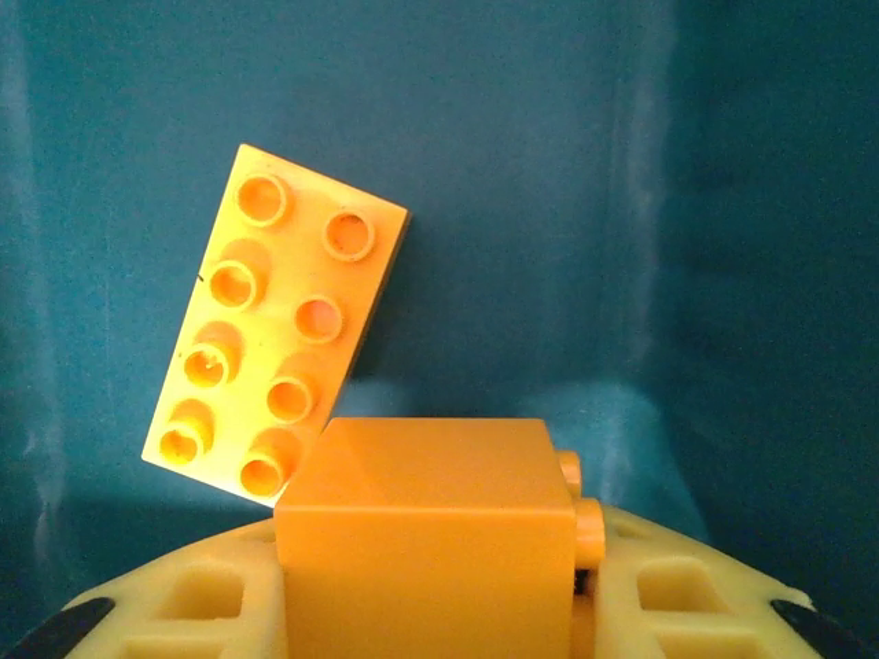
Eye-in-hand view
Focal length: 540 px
Before the grasp: does the flat orange eight-stud brick at (276, 337) fit within a 7 cm grip aperture? (Y/N)
Y
I'm wondering how far the flat orange eight-stud brick at (276, 337) is from the small orange-yellow plastic brick at (427, 537). Give it in cm.
~5.1 cm
From where this photo was taken, how far away is the flat orange eight-stud brick at (276, 337)? Give it in cm.
~10.0 cm
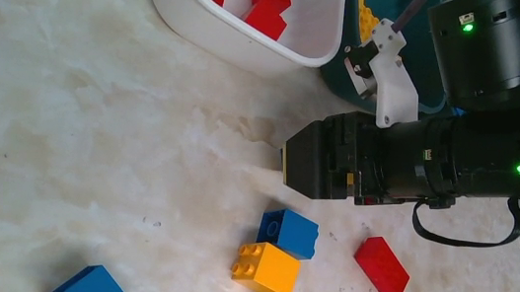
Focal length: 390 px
Before the grasp: does the orange-yellow cube at (266, 269) fit within a 3 cm grip aperture? (Y/N)
N
I'm wondering how far the red brick at (381, 267) is from the orange-yellow cube at (266, 269). Give it in cm.
~15.3 cm
From where this photo was taken, how far away is the red brick at (381, 267)? Give it in cm.
~40.0 cm
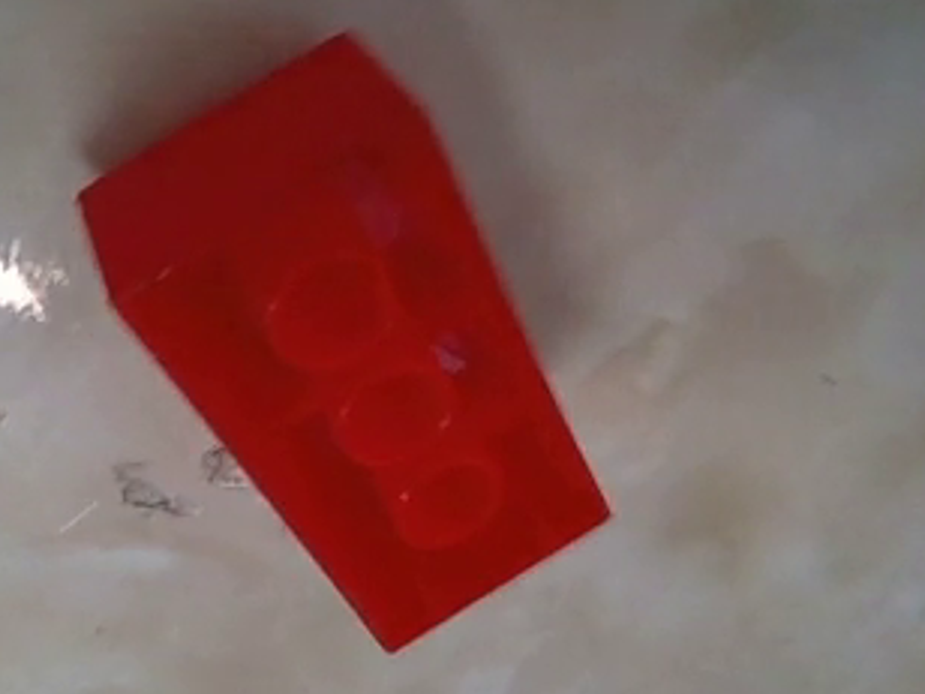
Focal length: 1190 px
Before the grasp: does the red lego at (343, 343) fit within a 1.6 cm grip aperture? (Y/N)
N
From where this photo was taken, how far away is the red lego at (343, 343)? Give it in cm.
~11.3 cm
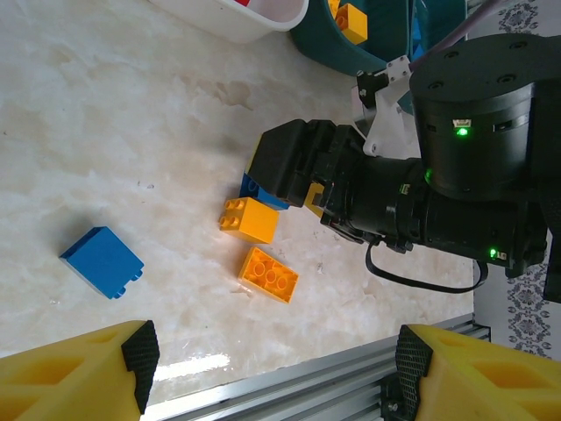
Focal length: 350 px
Before the grasp: does the orange-yellow brick at (248, 218) fit within a 2 cm grip aperture? (Y/N)
N
From where this photo was taken, how far away is the orange-yellow brick at (248, 218)? Give it in cm.
~30.3 cm
